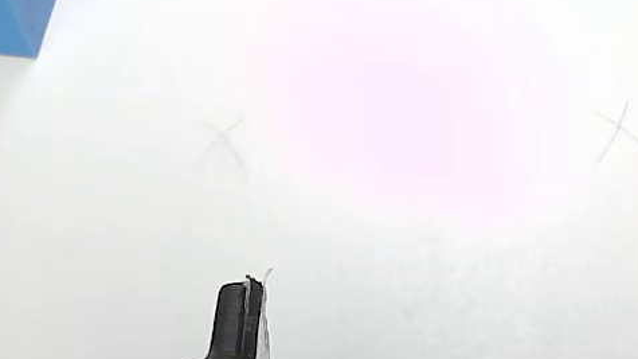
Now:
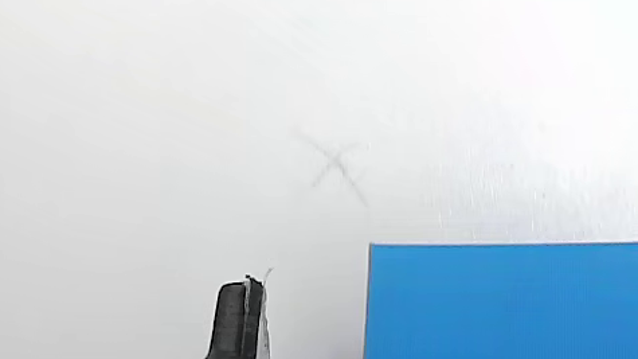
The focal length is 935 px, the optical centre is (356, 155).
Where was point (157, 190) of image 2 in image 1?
out of view
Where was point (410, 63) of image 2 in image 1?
out of view
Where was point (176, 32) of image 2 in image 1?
out of view
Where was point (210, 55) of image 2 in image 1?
out of view
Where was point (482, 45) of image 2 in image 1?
out of view
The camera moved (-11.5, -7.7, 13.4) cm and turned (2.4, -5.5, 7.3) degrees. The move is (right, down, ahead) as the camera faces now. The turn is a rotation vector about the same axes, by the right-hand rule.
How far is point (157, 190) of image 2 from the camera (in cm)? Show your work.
In image 1: out of view, so can't triangulate
Depth ≈ 16.1 cm
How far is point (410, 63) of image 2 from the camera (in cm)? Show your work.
In image 1: out of view, so can't triangulate
Depth ≈ 16.6 cm
